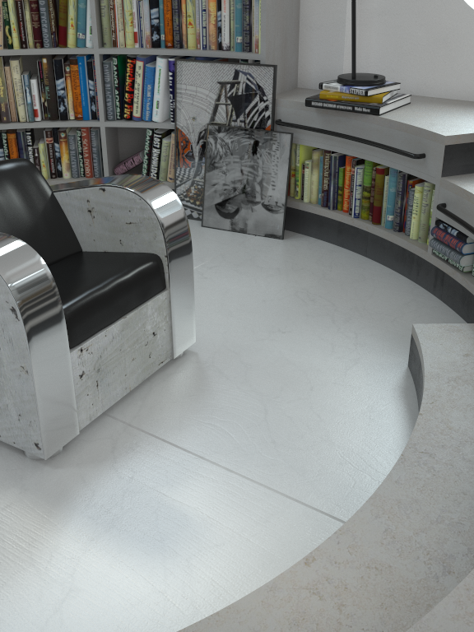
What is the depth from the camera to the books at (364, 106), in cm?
354.0
